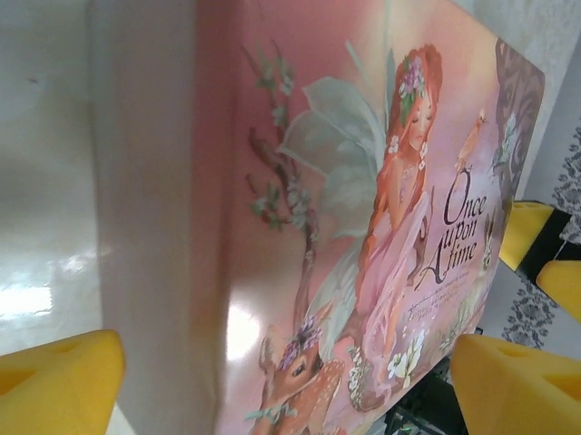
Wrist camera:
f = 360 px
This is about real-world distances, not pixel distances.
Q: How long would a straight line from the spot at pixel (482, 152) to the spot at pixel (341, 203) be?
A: 11.1 cm.
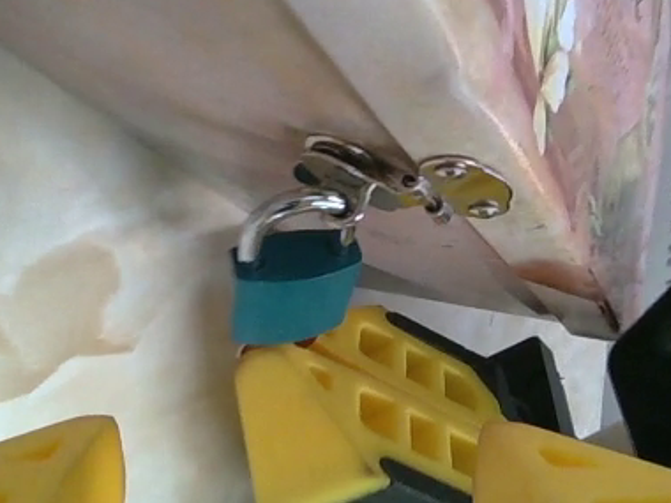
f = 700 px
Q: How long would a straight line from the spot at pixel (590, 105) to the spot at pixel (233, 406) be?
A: 11.8 cm.
